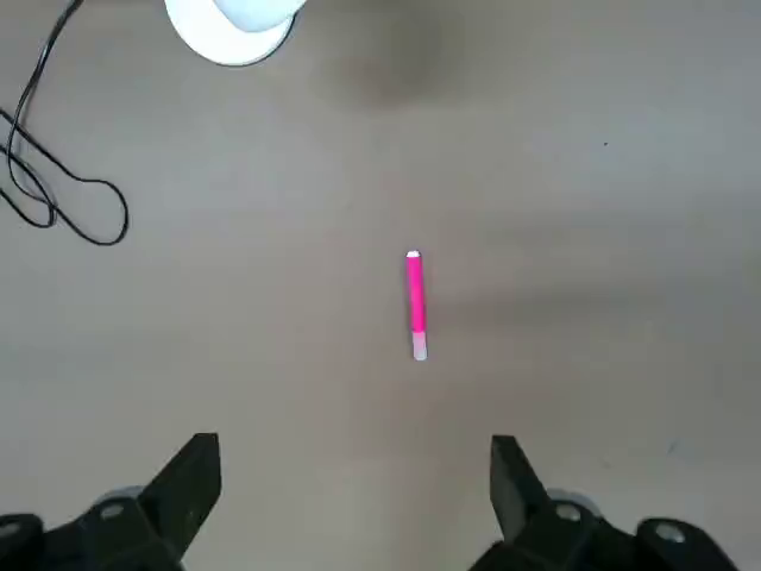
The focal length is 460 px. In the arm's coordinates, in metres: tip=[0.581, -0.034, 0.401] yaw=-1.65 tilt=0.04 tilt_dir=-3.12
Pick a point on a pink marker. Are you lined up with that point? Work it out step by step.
Pink marker: pixel (413, 256)
Going straight down, the gripper lands at: (380, 278)
Offset right in the picture ≈ 0.039 m
Offset up in the picture ≈ 0.027 m
Picture right, in the arm's axes = (cos(yaw), sin(yaw)) = (cos(-1.65), sin(-1.65)) = (-0.079, -0.997)
Picture up, in the arm's axes = (-sin(yaw), cos(yaw)) = (0.997, -0.079)
Move = offset right × picture right + offset up × picture up = 0.039 × (-0.079, -0.997) + 0.027 × (0.997, -0.079) = (0.024, -0.041) m
Target = tip + move = (0.581, -0.034) + (0.024, -0.041) = (0.605, -0.075) m
Distance to move = √(0.024² + (-0.041)²) = 0.048 m
Lined up (within 0.02 m)? 0.048 ≥ 0.02, so no
